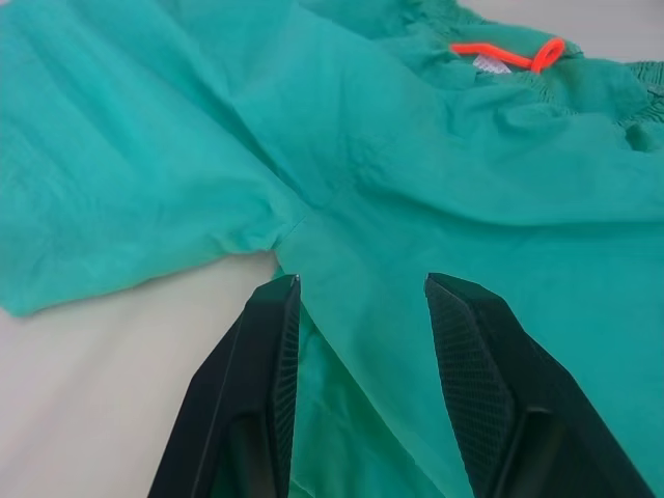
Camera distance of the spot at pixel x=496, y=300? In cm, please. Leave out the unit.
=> 7.8
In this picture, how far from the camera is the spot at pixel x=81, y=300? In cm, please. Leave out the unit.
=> 17.0
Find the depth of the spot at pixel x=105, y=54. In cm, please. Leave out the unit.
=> 19.0
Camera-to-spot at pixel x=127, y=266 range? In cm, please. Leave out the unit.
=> 16.9
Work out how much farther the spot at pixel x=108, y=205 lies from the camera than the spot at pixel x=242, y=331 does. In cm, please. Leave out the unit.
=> 10.4
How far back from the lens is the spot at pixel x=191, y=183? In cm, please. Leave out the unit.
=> 17.6
